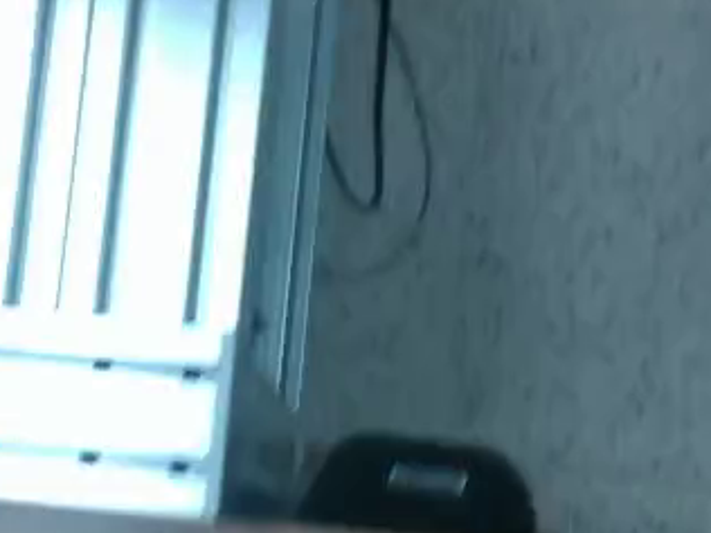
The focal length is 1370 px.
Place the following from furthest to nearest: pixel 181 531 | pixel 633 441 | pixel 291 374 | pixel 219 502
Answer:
pixel 633 441
pixel 291 374
pixel 181 531
pixel 219 502

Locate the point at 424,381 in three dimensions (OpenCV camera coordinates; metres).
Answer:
(0.060, 0.102, 1.220)

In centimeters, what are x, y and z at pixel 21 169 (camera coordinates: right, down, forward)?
(-11.1, -3.2, 44.9)

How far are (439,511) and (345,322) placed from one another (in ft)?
1.48

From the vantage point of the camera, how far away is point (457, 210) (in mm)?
1244

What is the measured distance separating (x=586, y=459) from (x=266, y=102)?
81.9cm

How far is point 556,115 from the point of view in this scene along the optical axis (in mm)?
1259

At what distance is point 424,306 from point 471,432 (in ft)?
0.39

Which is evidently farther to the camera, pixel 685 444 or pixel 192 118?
pixel 685 444

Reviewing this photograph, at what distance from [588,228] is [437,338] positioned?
0.17 m

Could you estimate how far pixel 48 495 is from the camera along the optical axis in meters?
0.44

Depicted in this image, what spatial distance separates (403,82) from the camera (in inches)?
49.71

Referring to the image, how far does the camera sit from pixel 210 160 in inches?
17.78

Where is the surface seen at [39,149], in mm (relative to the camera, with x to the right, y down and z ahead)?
(-105, -39, 453)

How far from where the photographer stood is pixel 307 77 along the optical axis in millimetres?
1148

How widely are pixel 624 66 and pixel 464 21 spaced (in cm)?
14.7

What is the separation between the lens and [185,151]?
449 millimetres

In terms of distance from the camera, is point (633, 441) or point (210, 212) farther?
point (633, 441)

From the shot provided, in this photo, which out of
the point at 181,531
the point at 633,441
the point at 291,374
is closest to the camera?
the point at 181,531

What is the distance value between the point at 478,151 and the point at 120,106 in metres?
0.82

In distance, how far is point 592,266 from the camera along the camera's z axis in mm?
1239

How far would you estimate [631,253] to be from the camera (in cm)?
124.1

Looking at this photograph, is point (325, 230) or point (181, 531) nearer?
point (181, 531)
